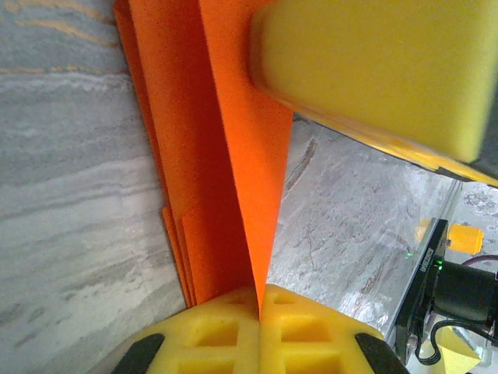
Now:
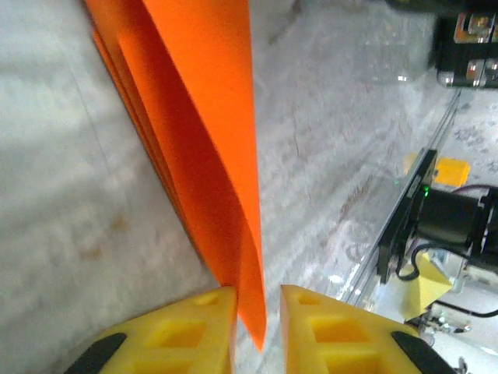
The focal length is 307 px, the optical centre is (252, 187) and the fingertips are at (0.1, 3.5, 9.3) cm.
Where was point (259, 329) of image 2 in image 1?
out of view
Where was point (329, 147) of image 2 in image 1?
[341, 252]
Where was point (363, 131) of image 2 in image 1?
[373, 227]
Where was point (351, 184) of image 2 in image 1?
[364, 276]
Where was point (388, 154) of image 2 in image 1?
[398, 239]
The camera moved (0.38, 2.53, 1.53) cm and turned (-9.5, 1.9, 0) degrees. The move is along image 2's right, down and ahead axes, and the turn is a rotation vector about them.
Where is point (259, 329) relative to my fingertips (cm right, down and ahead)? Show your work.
Match in image 1: out of view, so can't triangulate
Depth ≈ 11.0 cm
Right of the camera = (x - centre x) · depth / focal length = (259 - 252) · 11.0 / 307 = 0.3 cm
Down from the camera = (y - centre y) · depth / focal length = (329 - 187) · 11.0 / 307 = 5.1 cm
From the fingertips = (right, down, depth) - fingertips = (0.3, 5.1, 11.0) - (0.1, 3.5, 9.3) = (0.2, 1.6, 1.7) cm
Would closing now pinch that exact spot? no
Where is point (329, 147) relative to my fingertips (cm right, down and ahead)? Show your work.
Match in image 1: (341, 252)
Lens distortion: small
Without the rotation = (341, 252) rotated by (9.5, -1.9, 0) degrees = (328, 200)
Shift in y = 200 - 147 = 53 px
Pixels from centre = 200 - 187 = 13 px
Depth = (focal length · move down - pixels from centre · move ahead) / shift = (307 · 2.53 - 13 · 1.53) / 53 = (776.71 - 19.89) / 53 = 756.82 / 53 = 14.3 cm
Right of the camera = (x - centre x) · depth / focal length = (329 - 252) · 14.3 / 307 = 3.6 cm
Down from the camera = (y - centre y) · depth / focal length = (147 - 187) · 14.3 / 307 = -1.9 cm
From the fingertips = (right, down, depth) - fingertips = (3.6, -1.9, 14.3) - (0.1, 3.5, 9.3) = (3.5, -5.4, 5.0) cm
Would closing now pinch that exact spot? no
